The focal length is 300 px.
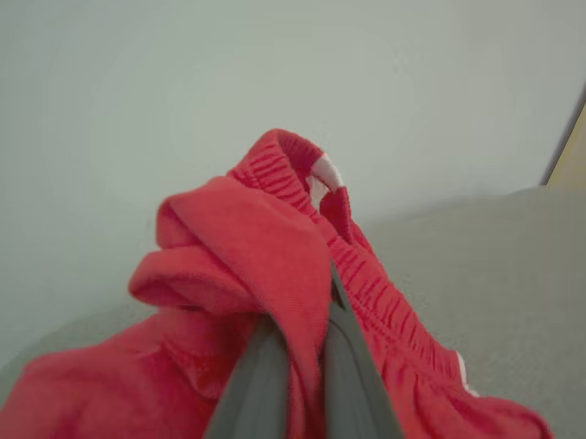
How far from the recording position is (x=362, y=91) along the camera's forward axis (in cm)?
40.3

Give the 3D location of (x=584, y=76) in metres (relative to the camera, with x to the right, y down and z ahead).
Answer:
(0.612, -0.305, 0.585)

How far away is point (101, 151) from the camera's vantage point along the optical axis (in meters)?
0.303

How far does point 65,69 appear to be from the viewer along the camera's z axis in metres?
0.265

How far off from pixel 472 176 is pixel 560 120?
26.5 cm

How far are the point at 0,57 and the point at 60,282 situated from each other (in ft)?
0.729

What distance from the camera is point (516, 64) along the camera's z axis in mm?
494

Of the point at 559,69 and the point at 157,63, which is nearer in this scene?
the point at 157,63

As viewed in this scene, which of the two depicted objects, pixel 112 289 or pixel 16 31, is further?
pixel 112 289

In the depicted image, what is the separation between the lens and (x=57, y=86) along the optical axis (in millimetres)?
267

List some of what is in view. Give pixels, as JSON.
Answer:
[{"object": "clothing", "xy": [239, 244]}]

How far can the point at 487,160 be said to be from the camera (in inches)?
22.87

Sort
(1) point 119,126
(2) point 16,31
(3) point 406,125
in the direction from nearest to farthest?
(2) point 16,31, (1) point 119,126, (3) point 406,125

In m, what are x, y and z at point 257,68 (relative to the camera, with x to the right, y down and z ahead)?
(-0.038, -0.161, 0.334)

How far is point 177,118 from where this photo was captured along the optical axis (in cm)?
32.1

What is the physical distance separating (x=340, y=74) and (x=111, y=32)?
0.241 metres

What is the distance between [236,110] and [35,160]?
0.194 m

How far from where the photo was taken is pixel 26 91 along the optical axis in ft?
0.851
